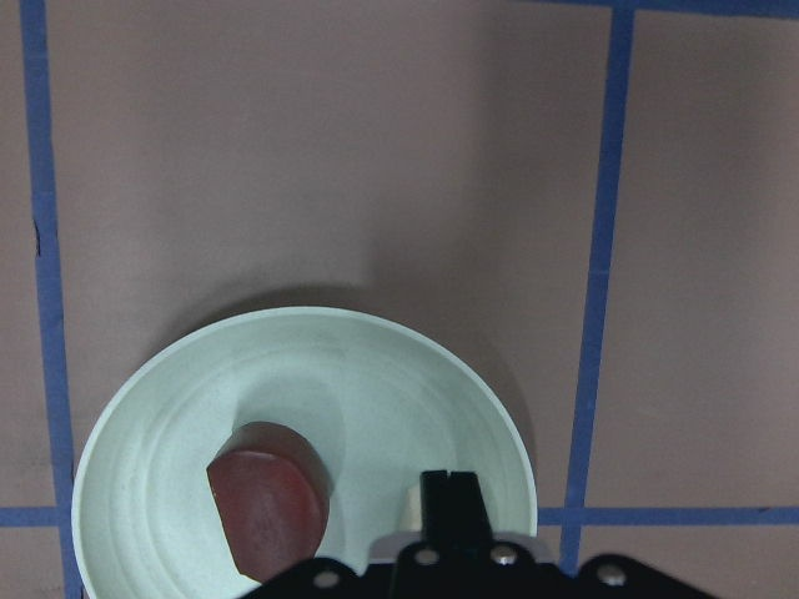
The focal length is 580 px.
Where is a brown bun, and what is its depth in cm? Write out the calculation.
Position in the image: (269, 498)
Endpoints: (220, 515), (326, 479)
Span in the image = sqrt((326 - 220)**2 + (515 - 479)**2) = 112 px
Physical span ~ 4.4 cm
Depth = focal length * physical span / span in the image = 580 * 4.4 / 112 = 22.8 cm
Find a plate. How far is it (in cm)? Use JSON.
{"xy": [373, 361], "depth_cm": 25.9}
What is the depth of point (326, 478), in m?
0.260
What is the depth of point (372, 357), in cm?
25.8
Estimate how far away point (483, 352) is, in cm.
26.6
